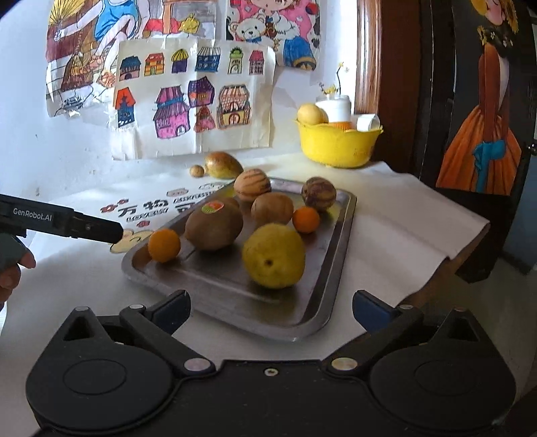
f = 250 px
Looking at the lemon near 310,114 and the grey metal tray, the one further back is the lemon.
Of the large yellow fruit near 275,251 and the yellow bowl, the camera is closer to the large yellow fruit.
